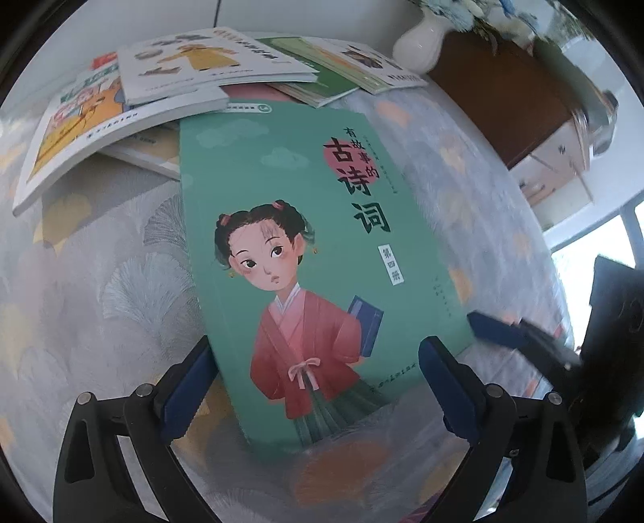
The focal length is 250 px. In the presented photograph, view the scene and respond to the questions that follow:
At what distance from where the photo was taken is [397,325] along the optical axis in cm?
13.8

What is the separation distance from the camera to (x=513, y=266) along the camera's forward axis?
0.225 m

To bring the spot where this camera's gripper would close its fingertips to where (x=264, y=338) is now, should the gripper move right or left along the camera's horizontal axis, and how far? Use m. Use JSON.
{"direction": "left", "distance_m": 0.025}

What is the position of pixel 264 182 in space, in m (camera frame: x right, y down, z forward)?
(-0.031, -0.048, 0.130)

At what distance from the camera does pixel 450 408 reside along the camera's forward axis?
0.073 meters

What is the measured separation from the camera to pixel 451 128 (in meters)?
0.299

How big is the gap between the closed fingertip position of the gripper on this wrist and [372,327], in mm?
29

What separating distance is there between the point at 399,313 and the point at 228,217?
0.110m

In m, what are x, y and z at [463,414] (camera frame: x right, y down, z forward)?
(0.050, 0.051, 0.064)

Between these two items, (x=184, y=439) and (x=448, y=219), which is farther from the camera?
(x=448, y=219)

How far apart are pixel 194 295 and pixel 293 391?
6.6 centimetres

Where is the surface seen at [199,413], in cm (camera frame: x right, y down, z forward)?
(-5.6, 6.8, 9.1)

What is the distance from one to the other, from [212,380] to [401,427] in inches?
4.32

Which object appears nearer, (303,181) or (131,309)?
(131,309)

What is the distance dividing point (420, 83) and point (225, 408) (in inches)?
21.18

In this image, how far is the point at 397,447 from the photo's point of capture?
114 mm

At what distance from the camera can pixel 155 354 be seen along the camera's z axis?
0.094m

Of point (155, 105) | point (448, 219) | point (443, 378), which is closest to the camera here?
point (443, 378)

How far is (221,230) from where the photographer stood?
0.367 ft

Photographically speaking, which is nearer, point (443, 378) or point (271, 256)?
point (443, 378)

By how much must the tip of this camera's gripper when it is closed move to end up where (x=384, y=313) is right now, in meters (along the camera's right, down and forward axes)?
(0.037, -0.008, 0.007)

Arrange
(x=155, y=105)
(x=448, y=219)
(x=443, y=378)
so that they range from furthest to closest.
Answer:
1. (x=448, y=219)
2. (x=155, y=105)
3. (x=443, y=378)

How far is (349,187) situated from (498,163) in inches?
15.74

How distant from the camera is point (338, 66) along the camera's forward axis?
23.6 cm

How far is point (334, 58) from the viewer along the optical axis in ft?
0.800

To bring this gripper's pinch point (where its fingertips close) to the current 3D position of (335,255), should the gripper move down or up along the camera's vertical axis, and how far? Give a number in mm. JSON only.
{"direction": "up", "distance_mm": 42}

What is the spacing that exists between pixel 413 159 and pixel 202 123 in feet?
0.619
